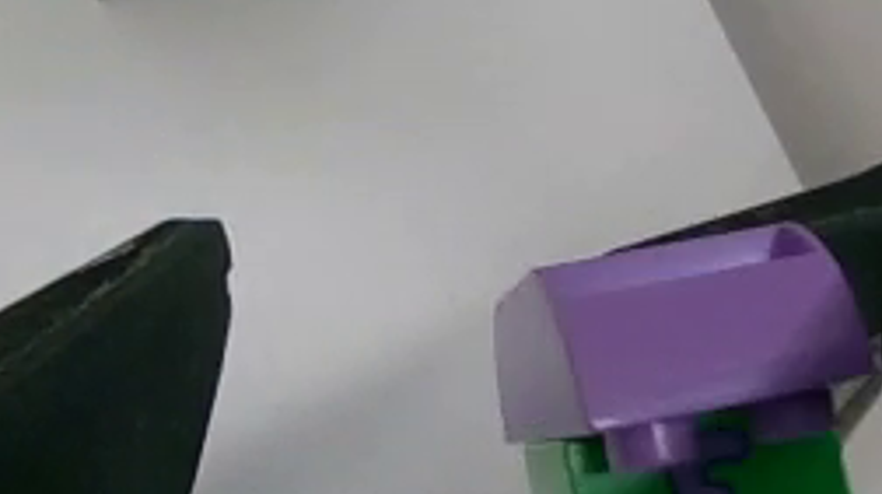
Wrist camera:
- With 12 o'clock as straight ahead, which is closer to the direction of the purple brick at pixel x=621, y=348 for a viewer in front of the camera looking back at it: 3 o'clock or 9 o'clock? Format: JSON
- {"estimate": "9 o'clock"}
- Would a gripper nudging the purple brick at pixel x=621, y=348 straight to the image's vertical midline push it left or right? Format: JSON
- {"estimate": "left"}
